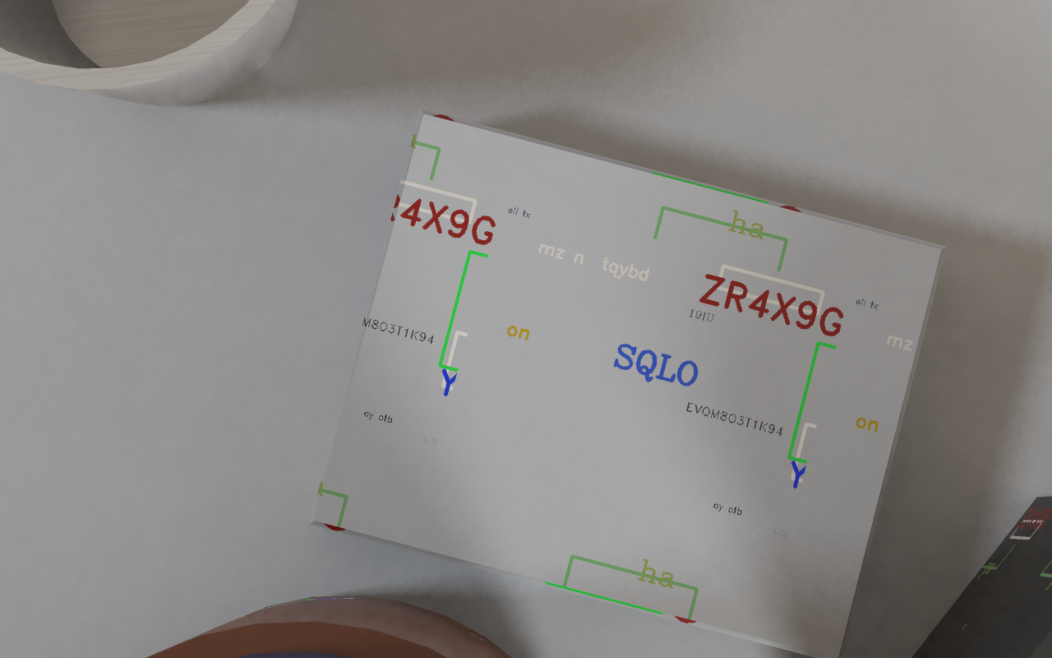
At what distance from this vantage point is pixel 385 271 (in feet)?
1.406

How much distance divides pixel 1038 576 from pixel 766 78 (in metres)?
0.106

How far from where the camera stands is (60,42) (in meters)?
0.443

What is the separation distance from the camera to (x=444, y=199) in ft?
1.409

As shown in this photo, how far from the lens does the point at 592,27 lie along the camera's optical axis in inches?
18.11

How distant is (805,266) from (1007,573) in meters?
0.060

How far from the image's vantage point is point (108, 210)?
0.457m

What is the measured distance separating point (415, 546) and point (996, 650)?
0.312 feet

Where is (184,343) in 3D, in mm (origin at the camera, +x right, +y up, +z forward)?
(-59, -2, 456)

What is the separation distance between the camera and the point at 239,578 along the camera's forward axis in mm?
453

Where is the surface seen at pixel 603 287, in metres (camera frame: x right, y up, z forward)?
(0.013, 0.007, 0.429)

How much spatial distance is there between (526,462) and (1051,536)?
8.5 cm

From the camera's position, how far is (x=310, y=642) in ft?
1.137

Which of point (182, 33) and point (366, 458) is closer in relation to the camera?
point (366, 458)

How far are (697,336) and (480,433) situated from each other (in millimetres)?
39

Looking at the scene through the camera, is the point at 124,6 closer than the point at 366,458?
No

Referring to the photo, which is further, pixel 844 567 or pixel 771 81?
pixel 771 81

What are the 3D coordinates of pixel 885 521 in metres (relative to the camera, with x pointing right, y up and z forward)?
(0.062, -0.033, 0.455)

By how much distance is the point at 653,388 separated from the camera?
0.428m

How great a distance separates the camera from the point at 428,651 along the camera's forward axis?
34.9 centimetres

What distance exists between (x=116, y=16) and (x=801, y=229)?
125mm
